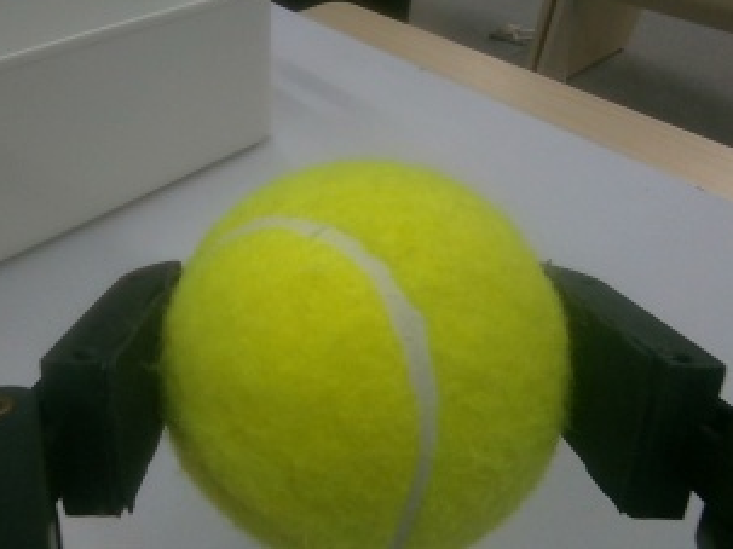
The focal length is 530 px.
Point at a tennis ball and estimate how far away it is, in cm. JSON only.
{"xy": [366, 368], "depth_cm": 6.5}
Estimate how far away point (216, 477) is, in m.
0.073
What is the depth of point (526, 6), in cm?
218.2
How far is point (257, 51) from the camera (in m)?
0.282
